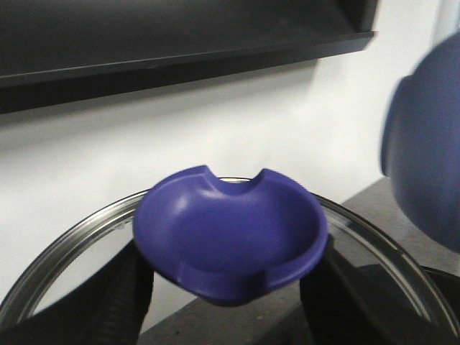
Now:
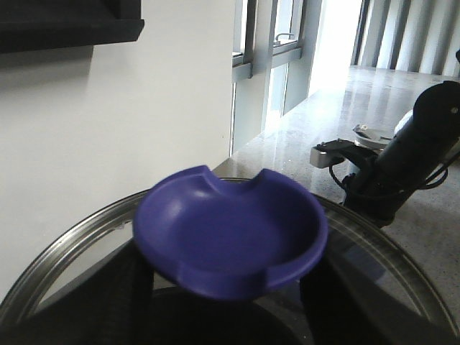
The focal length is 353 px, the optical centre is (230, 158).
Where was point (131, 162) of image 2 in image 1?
[327, 157]
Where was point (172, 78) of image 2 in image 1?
[370, 82]
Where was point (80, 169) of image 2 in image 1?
[293, 158]
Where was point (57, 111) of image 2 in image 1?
[287, 109]
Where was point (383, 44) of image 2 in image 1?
out of view
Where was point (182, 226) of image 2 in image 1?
on the gripper
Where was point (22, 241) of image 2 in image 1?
hidden
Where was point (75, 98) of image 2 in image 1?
[300, 99]
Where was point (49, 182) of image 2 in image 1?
[273, 166]
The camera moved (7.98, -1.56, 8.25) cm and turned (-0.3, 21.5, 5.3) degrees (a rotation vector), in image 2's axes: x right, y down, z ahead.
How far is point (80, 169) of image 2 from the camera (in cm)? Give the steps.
Same point in image 1: (293, 158)
Lens distortion: small
With the camera's turn undone = (293, 158) rotated by (0.3, -21.5, -5.3) degrees = (159, 156)
Shift in x = 159 - 80 = 79 px
Pixels from centre = 159 - 230 = -71 px
Depth = (focal length × move right - pixels from centre × move ahead) / shift = (353 × 7.98 - (-71) × 8.25) / 79 = (2816.94 - (-585.75)) / 79 = 3402.69 / 79 = 43.1 cm
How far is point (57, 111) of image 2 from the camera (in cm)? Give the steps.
Same point in image 1: (287, 109)
Lens distortion: small
With the camera's turn undone = (287, 109) rotated by (0.3, -21.5, -5.3) degrees = (148, 108)
Shift in x = 148 - 57 = 91 px
Pixels from centre = 148 - 230 = -82 px
Depth = (focal length × move right - pixels from centre × move ahead) / shift = (353 × 7.98 - (-82) × 8.25) / 91 = (2816.94 - (-676.5)) / 91 = 3493.44 / 91 = 38.4 cm
